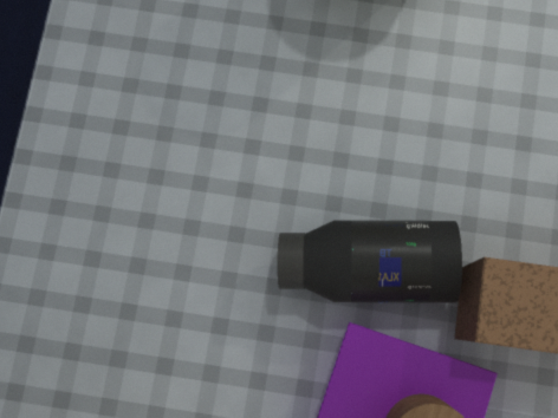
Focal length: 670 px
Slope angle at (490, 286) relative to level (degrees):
0
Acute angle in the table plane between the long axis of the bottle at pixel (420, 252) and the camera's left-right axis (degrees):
1
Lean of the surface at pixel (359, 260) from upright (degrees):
86
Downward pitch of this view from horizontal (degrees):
79
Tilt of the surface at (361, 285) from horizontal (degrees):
39
